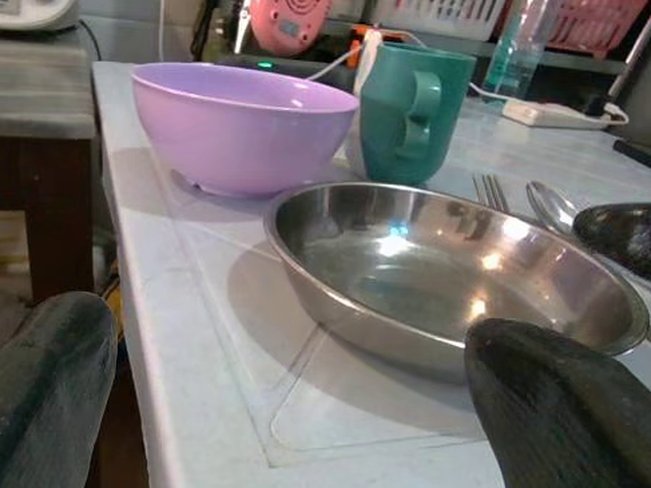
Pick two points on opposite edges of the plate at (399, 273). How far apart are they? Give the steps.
Actual size ≈ 13.9 cm
Opposite edges: (268, 234), (637, 345)
Size in the image = √((637 - 268)² + (345 - 234)²) = 385 px
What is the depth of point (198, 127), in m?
0.294
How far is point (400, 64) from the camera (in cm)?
35.5
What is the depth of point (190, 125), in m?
0.296
